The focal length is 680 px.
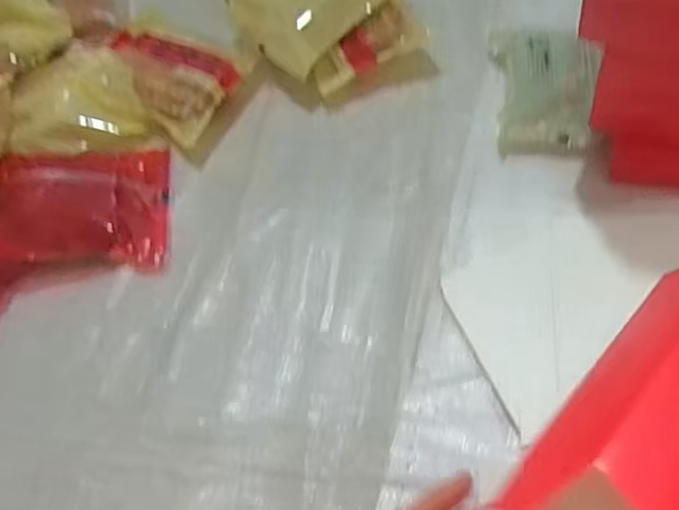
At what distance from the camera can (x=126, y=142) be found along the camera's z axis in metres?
0.61

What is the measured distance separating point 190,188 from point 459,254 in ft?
0.71

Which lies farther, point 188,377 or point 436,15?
point 436,15

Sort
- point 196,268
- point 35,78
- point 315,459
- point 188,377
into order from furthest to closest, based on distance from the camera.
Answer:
point 35,78 → point 196,268 → point 188,377 → point 315,459

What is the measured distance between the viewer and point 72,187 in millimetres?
577

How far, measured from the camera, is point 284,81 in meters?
0.61

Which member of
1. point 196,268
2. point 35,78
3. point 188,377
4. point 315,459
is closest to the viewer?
point 315,459

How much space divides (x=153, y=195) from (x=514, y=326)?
0.29m

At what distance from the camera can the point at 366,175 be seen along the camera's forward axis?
1.838 feet

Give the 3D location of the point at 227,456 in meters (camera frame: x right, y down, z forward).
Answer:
(-0.071, 0.135, 0.468)

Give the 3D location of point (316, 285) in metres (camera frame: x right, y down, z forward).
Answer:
(-0.013, 0.024, 0.523)

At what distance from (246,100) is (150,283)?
0.17 meters

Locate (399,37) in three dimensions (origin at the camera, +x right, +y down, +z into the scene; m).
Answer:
(0.055, -0.179, 0.603)

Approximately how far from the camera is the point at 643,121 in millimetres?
433

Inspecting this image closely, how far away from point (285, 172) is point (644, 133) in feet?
0.92

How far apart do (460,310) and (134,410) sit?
0.23 m

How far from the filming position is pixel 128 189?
0.58m

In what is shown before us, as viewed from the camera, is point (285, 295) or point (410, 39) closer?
point (285, 295)

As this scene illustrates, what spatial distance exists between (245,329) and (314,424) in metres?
0.09

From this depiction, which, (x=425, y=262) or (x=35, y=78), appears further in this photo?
(x=35, y=78)

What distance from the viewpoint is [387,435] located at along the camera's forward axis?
45.3cm

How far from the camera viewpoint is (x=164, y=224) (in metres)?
0.57

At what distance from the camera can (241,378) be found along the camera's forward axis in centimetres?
49.3
